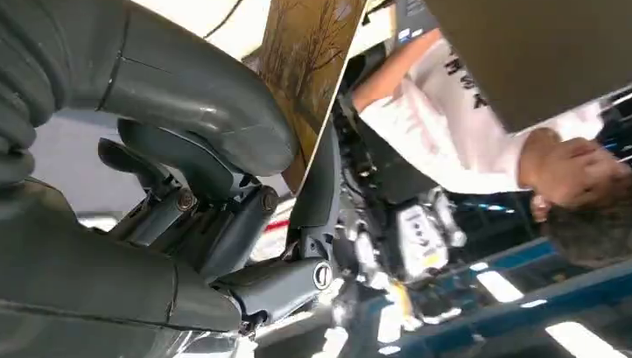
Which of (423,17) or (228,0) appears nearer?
(228,0)

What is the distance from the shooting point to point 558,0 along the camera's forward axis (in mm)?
353

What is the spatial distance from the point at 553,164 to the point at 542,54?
510 millimetres

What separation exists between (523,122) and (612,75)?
0.07 meters

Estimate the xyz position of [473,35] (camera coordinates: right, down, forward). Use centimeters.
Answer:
(14.8, -13.5, 36.5)

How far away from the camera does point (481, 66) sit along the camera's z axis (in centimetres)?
35.2

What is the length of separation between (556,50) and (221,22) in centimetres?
33.0

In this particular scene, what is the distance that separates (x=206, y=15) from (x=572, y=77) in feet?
1.15

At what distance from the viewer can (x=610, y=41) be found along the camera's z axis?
12.85 inches

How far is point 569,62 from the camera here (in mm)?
330

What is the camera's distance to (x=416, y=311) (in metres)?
2.02

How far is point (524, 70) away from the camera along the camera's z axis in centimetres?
33.9

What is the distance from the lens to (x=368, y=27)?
56.5cm

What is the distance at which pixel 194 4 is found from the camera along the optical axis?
1.250 feet

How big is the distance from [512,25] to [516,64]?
0.04 m

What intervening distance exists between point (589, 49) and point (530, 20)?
0.184 feet

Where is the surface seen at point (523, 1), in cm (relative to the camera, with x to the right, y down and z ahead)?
(19.3, -16.6, 36.3)

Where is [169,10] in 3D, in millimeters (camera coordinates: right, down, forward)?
(-147, -168, 372)

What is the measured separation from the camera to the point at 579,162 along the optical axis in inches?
29.19
